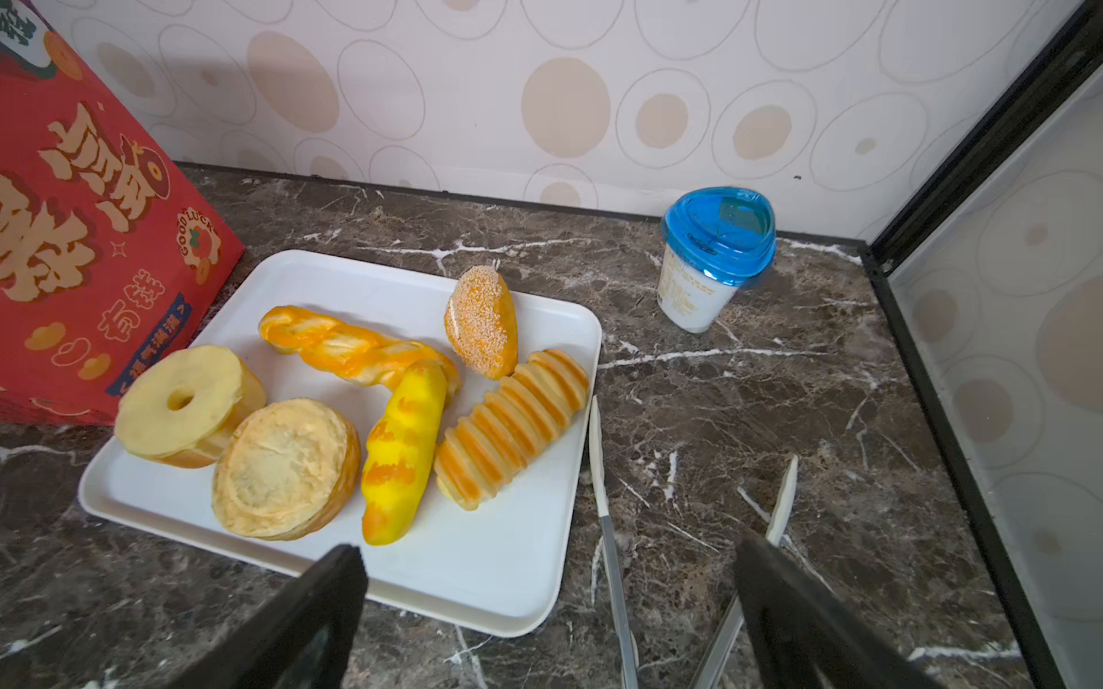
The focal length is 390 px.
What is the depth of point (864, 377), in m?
0.372
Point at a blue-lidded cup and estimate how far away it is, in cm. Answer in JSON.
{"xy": [718, 223], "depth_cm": 32.6}
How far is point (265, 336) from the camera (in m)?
0.362
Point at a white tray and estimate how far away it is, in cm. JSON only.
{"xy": [473, 570], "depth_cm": 28.0}
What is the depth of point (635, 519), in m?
0.302
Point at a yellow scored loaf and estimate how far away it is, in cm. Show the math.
Pixel: (523, 414)
Endpoints: (441, 490), (577, 364)
Span in pixels = √((577 − 441)² + (490 − 364)²) = 185 px
Actual span ≈ 14.3 cm
Depth = focal length × actual span / span in pixels = 390 × 14.3 / 185 = 30.1 cm
